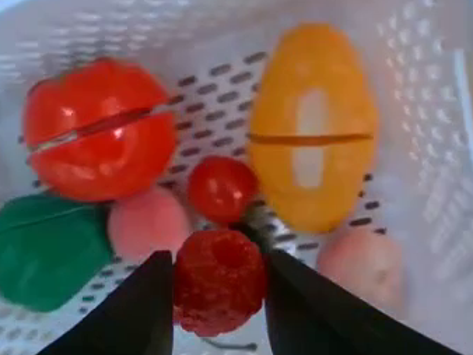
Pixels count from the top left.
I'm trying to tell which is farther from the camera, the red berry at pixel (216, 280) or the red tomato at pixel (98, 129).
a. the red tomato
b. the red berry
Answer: a. the red tomato
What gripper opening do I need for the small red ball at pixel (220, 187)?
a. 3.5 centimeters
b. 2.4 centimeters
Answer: b. 2.4 centimeters
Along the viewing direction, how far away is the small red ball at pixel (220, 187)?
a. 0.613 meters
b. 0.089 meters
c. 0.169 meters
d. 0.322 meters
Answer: c. 0.169 meters
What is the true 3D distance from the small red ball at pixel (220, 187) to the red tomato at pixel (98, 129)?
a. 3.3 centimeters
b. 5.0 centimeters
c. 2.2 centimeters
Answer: b. 5.0 centimeters
